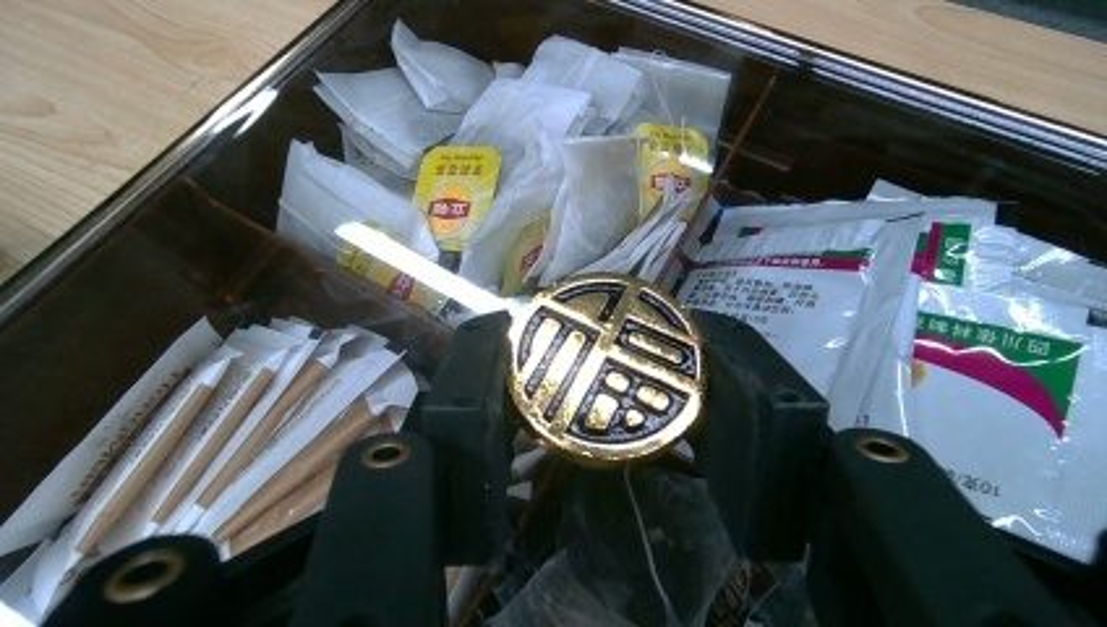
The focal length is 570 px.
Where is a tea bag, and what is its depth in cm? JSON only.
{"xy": [447, 74], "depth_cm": 19.1}
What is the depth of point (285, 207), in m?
0.17
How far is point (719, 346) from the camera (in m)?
0.09
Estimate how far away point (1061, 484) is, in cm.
12.3
